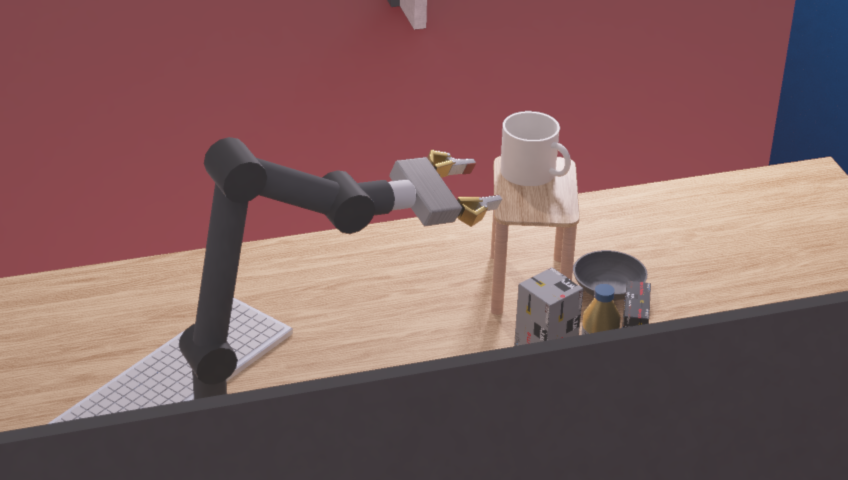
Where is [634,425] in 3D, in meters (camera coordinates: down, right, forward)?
(0.229, 0.260, 2.196)

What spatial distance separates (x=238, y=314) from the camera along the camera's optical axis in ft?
9.40

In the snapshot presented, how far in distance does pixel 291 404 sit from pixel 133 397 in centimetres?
73.7

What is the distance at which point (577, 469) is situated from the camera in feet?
7.25

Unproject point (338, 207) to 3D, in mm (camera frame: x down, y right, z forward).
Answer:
(-45, -117, 2438)

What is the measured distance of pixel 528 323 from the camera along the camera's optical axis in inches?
104.91

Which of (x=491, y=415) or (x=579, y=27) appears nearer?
(x=491, y=415)

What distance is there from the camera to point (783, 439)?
228.9cm

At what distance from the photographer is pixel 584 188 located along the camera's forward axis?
4946mm

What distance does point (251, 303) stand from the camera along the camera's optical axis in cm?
291.9

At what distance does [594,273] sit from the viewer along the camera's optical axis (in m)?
3.00

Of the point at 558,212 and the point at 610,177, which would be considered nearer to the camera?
the point at 558,212

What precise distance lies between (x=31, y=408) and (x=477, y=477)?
842 millimetres

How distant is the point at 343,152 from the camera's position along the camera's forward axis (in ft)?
16.62

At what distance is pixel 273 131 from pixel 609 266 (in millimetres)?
2298

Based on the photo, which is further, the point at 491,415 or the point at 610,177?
the point at 610,177

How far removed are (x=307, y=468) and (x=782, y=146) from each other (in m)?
2.85
